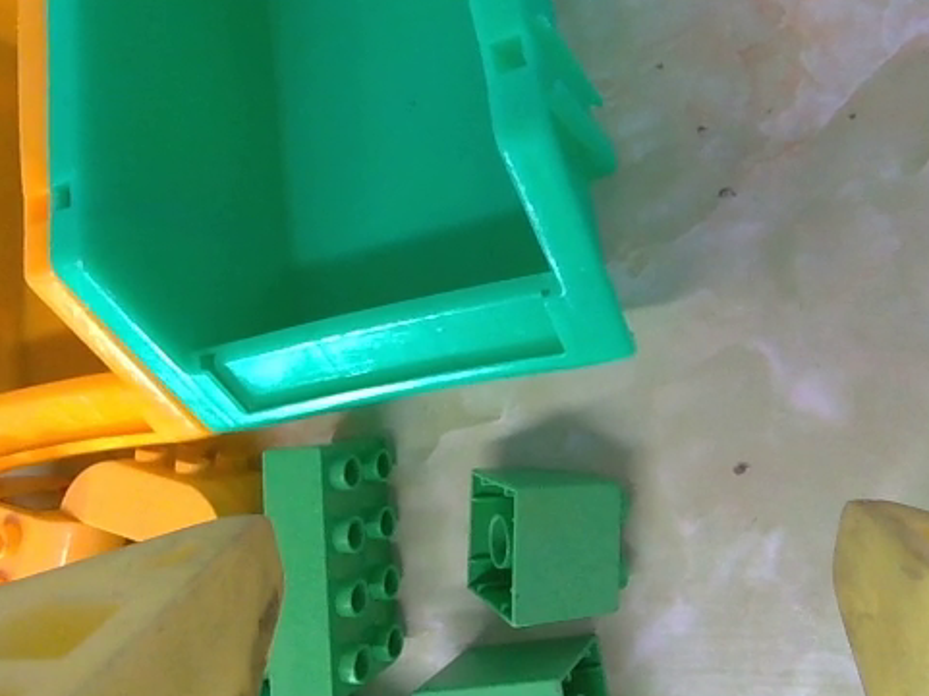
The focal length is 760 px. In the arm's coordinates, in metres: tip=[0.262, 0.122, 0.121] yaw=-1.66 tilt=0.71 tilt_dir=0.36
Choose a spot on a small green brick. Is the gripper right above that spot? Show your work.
Small green brick: at (547, 563)
Spot straight below the gripper: (707, 464)
Gap right in the picture ~ -0.034 m
Gap up in the picture ~ -0.021 m
Picture right, in the arm's axes = (cos(yaw), sin(yaw)) = (cos(-1.66), sin(-1.66)) = (-0.089, -0.996)
Picture up, in the arm's axes = (-sin(yaw), cos(yaw)) = (0.996, -0.089)
Move = gap right * picture right + gap up * picture up = -0.034 * (-0.089, -0.996) + (-0.021) * (0.996, -0.089) = (-0.018, 0.036) m
Goal = tip + move = (0.262, 0.122) + (-0.018, 0.036) = (0.244, 0.158) m
Length of the move = sqrt((-0.018)**2 + 0.036**2) = 0.040 m
Lined up (within 0.02 m)? 0.040 >= 0.02, so no
